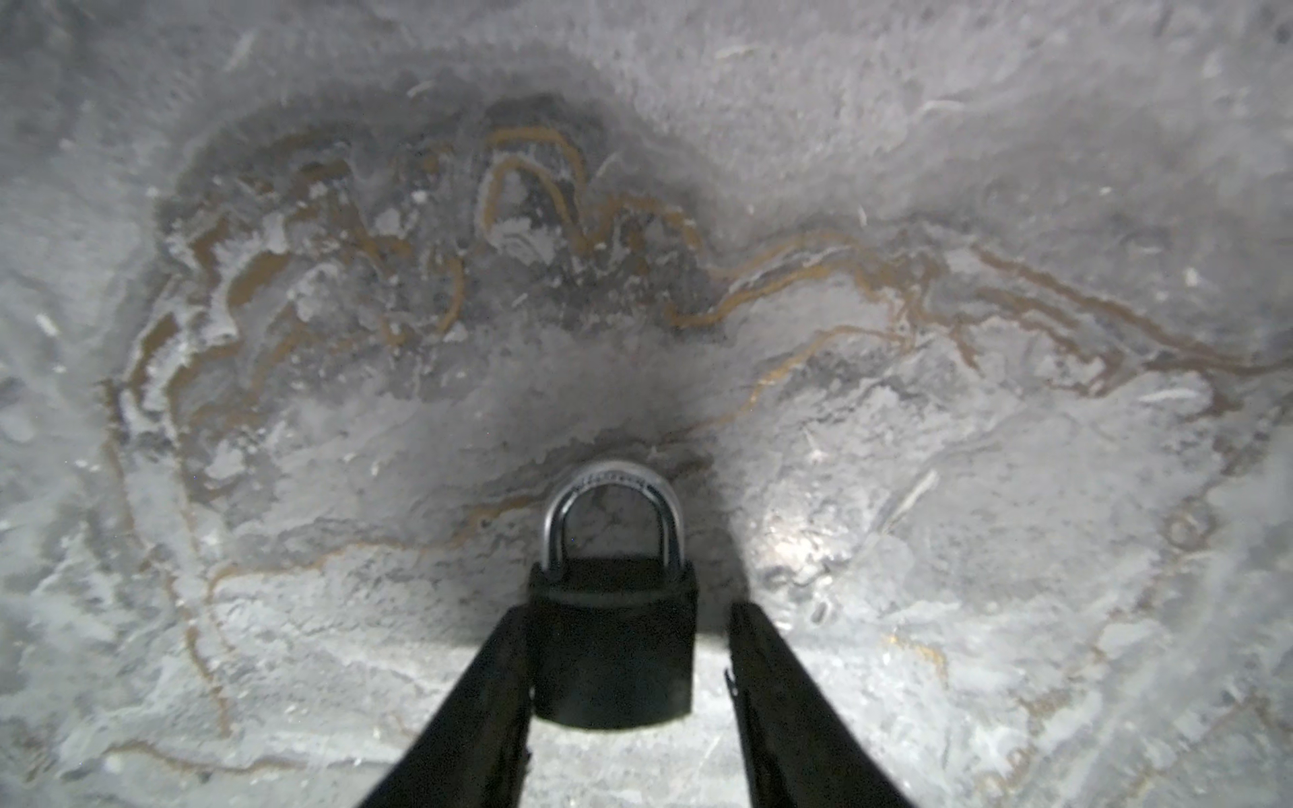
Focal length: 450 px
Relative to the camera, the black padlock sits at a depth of 3 inches.
